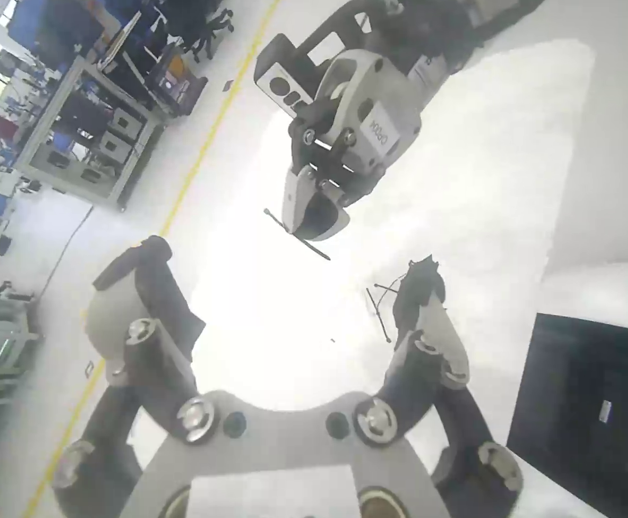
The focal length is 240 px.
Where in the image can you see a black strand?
(381, 317)

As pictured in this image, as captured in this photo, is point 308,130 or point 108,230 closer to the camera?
point 308,130

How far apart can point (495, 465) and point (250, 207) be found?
57.8 cm

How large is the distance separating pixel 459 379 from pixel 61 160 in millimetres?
3541

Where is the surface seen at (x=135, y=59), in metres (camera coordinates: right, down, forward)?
(-1.874, -2.079, 2.267)

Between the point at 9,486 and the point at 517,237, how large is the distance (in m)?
4.114

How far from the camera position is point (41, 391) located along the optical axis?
2261mm

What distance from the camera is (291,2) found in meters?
2.157

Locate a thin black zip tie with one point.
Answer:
(321, 253)

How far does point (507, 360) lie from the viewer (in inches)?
11.54

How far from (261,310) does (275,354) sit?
0.288 ft

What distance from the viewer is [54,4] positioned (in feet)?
5.947

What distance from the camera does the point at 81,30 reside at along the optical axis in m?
1.952

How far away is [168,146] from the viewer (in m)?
2.522

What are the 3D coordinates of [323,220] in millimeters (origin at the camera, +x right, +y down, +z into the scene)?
(6, -30, 183)

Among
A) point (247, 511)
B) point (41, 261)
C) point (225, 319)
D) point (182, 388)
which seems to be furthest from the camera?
point (41, 261)

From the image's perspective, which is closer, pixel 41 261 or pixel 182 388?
pixel 182 388

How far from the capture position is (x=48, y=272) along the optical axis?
10.453 feet

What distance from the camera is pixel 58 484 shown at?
0.166 ft
